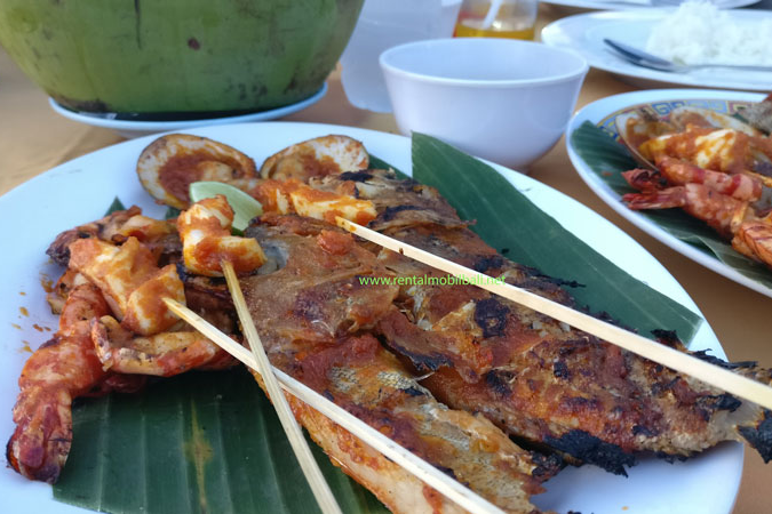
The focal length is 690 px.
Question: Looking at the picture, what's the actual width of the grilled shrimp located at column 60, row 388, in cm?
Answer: 3.4 cm

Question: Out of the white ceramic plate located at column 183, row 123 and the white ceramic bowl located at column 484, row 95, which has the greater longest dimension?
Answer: the white ceramic plate

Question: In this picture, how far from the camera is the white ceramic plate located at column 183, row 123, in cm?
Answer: 36.1 cm

